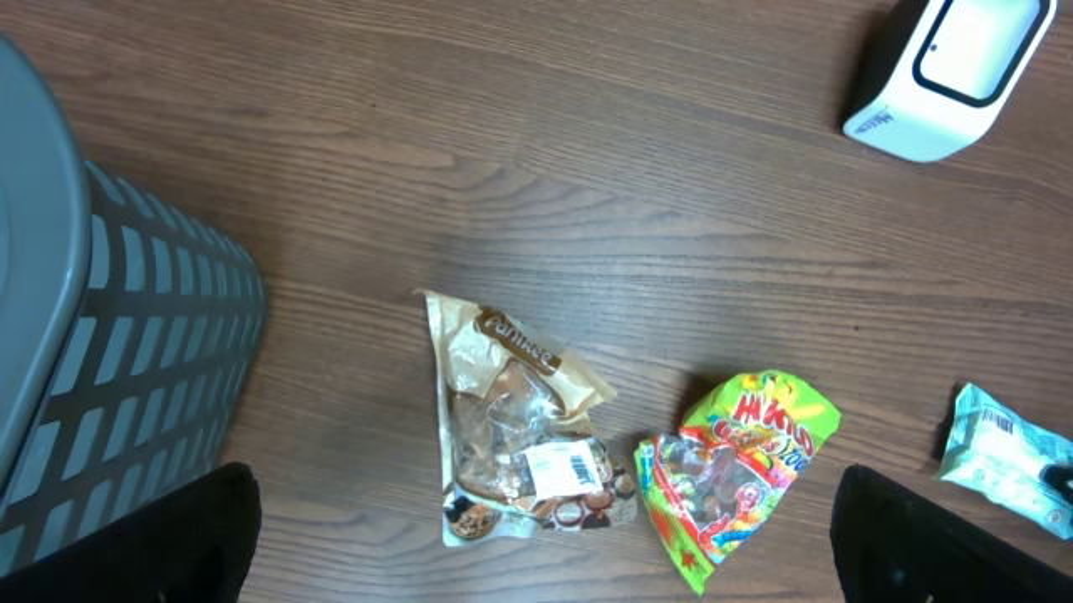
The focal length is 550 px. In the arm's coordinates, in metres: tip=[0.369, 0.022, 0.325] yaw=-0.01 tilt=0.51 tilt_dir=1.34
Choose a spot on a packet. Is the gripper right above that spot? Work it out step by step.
Packet: at (716, 471)
Where the gripper would land: (487, 364)
Gap right in the picture ≈ 0.170 m
Gap up in the picture ≈ -0.076 m
Picture right, in the arm's axes = (cos(yaw), sin(yaw)) = (cos(-0.01), sin(-0.01)) = (1.000, -0.010)
Picture up, in the arm's axes = (-sin(yaw), cos(yaw)) = (0.010, 1.000)
Move = gap right × picture right + gap up × picture up = 0.170 × (1.000, -0.010) + (-0.076) × (0.010, 1.000) = (0.169, -0.078) m
Goal = tip + move = (0.369, 0.022) + (0.169, -0.078) = (0.538, -0.056) m
Distance to move = √(0.169² + (-0.078)²) = 0.186 m
Lined up (within 0.02 m)? 0.186 ≥ 0.02, so no
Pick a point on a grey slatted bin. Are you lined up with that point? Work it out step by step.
Grey slatted bin: at (131, 290)
Where the gripper would land: (487, 364)
Gap right in the picture ≈ -0.143 m
Gap up in the picture ≈ 0.042 m
Picture right, in the arm's axes = (cos(yaw), sin(yaw)) = (cos(-0.01), sin(-0.01)) = (1.000, -0.010)
Picture up, in the arm's axes = (-sin(yaw), cos(yaw)) = (0.010, 1.000)
Move = gap right × picture right + gap up × picture up = -0.143 × (1.000, -0.010) + 0.042 × (0.010, 1.000) = (-0.143, 0.043) m
Goal = tip + move = (0.369, 0.022) + (-0.143, 0.043) = (0.226, 0.065) m
Distance to move = √((-0.143)² + 0.043²) = 0.149 m
Lined up (within 0.02 m)? 0.149 ≥ 0.02, so no
